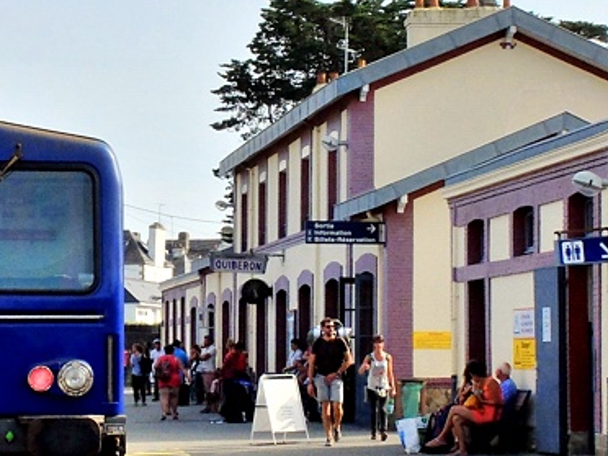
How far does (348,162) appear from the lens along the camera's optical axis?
31.0 meters

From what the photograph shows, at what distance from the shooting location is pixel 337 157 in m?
32.0

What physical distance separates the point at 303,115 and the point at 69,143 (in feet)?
72.9

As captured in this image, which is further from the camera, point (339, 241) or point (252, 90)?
point (252, 90)

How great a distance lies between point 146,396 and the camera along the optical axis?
44380 millimetres

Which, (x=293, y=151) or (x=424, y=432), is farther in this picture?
(x=293, y=151)

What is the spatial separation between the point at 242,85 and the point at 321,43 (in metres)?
3.65

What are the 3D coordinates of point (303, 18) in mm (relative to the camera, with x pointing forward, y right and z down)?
(62238, -43, -7697)

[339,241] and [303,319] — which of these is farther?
[303,319]

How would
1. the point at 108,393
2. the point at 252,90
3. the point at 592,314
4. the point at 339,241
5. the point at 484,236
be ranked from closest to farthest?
the point at 108,393 → the point at 592,314 → the point at 484,236 → the point at 339,241 → the point at 252,90

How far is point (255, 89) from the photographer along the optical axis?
208 ft

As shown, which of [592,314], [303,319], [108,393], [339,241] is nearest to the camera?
[108,393]

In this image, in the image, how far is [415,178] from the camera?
1074 inches

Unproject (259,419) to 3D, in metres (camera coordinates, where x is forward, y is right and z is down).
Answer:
(23.36, -0.62, 2.66)

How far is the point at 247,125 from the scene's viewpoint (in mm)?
63874

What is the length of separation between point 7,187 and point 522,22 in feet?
69.5

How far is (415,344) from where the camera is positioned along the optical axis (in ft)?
91.5

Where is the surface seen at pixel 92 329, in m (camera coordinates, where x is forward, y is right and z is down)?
(11.13, -1.41, 0.68)

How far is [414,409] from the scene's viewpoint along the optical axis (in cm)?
2565

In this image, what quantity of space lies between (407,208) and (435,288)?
57.5 inches

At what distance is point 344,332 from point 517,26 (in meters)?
6.65

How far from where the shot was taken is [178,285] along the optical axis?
5301 cm

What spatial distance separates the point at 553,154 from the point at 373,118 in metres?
11.3
